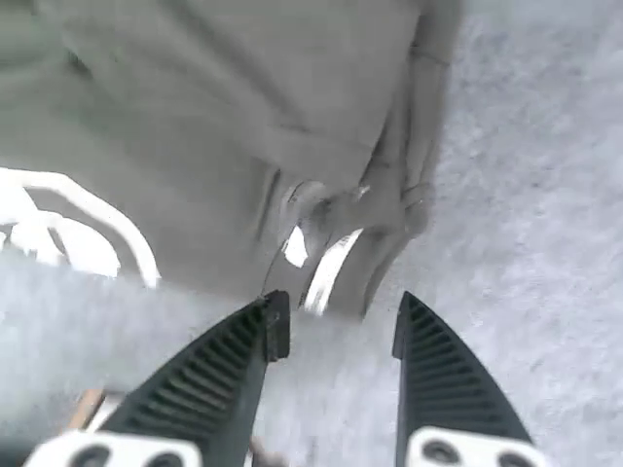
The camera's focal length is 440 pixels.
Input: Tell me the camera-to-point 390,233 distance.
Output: around 21.5 centimeters
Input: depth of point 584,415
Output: around 25.7 centimeters
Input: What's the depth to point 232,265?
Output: around 22.2 centimeters
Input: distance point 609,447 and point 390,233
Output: around 20.1 centimeters
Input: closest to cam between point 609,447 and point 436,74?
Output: point 436,74
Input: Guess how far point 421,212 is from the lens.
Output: around 21.3 centimeters
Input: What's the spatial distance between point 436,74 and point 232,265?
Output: around 12.9 centimeters
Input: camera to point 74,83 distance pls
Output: around 18.8 centimeters
